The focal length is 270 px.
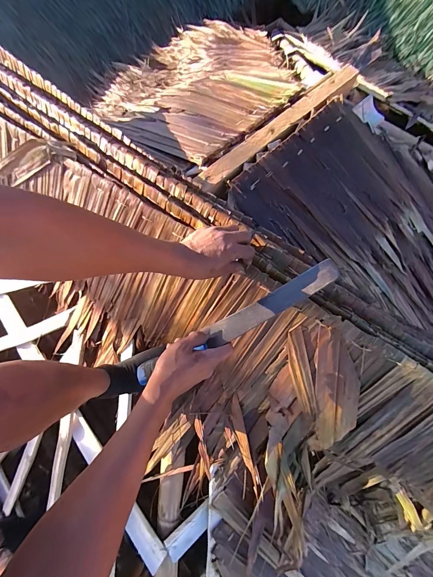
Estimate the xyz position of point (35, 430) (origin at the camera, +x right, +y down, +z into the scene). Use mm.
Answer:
(-228, 179, 345)

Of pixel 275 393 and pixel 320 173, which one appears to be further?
pixel 320 173

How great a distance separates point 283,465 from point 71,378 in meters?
0.487

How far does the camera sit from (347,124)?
2.157 ft

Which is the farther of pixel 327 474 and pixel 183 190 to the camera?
pixel 327 474

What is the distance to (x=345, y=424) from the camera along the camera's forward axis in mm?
536

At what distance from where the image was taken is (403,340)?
19.56 inches

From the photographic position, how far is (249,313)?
44.8 centimetres

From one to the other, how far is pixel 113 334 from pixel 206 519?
0.499m

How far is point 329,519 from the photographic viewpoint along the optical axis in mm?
734

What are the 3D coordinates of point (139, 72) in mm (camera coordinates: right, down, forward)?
(-496, -1395, 1766)

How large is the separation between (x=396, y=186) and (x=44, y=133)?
2.690 feet

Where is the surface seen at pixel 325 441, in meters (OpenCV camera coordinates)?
(0.226, 0.316, 0.566)

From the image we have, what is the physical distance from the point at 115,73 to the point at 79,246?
86.42 inches

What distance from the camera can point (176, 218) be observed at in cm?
50.5

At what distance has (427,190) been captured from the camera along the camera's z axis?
2.490 feet

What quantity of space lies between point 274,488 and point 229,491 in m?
0.116

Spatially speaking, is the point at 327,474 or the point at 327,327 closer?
the point at 327,327

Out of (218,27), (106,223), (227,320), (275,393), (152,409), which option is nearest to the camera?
(106,223)

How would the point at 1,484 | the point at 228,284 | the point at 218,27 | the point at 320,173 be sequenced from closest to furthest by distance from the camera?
the point at 228,284, the point at 320,173, the point at 1,484, the point at 218,27

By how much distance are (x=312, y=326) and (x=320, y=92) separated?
566 millimetres

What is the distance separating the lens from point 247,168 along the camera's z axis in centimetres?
57.8

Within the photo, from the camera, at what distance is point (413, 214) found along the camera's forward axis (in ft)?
2.344
